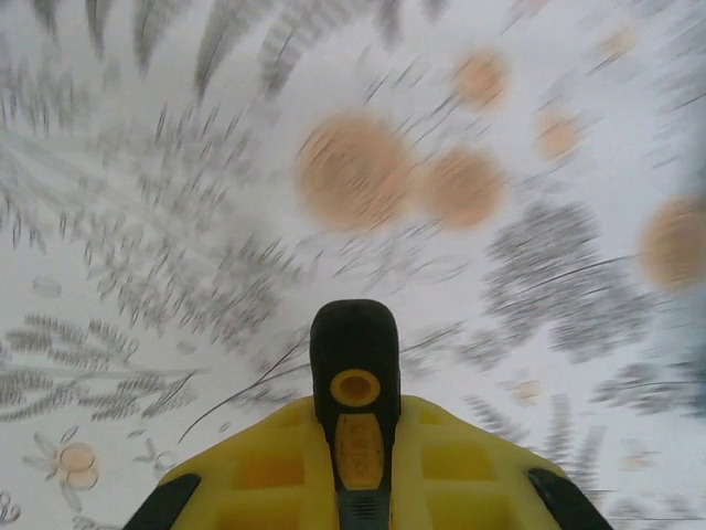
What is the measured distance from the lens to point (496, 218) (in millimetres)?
166

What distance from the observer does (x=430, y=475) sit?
0.071m

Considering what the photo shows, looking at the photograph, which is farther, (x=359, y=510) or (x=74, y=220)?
(x=74, y=220)

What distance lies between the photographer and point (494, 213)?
0.541 ft

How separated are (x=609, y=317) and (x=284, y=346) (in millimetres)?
139

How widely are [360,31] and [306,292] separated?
0.298 feet

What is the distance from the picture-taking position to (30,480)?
14.7 centimetres

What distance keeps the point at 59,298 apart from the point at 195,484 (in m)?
0.109

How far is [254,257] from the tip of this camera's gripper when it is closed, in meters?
0.077

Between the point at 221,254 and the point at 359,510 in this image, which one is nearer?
the point at 359,510

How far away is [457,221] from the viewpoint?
0.162 m

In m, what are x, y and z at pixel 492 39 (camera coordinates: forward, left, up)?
(0.153, -0.049, 0.081)

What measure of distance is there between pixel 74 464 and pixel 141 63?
0.451 feet

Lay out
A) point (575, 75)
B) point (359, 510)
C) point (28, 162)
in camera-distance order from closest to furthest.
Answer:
point (359, 510) → point (28, 162) → point (575, 75)

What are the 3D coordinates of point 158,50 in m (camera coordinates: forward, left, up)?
(0.132, 0.062, 0.067)

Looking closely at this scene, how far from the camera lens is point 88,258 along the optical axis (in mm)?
139

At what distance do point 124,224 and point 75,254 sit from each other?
1.8cm

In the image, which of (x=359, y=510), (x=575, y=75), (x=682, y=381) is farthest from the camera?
(x=682, y=381)

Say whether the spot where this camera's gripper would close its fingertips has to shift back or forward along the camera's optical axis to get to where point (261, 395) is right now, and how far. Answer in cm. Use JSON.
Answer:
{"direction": "forward", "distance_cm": 6.5}

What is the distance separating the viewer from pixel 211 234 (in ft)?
0.476

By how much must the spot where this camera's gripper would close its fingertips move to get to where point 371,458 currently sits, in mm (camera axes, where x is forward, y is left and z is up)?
(-15, -1, -1)

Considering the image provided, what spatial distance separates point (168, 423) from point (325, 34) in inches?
5.73

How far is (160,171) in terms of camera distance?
5.45 inches

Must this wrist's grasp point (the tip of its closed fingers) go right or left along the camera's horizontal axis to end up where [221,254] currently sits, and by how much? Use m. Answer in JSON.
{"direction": "left", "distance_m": 0.048}

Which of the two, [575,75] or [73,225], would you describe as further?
[575,75]

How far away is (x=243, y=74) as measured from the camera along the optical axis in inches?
5.44

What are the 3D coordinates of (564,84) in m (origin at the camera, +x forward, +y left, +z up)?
(0.161, -0.079, 0.069)
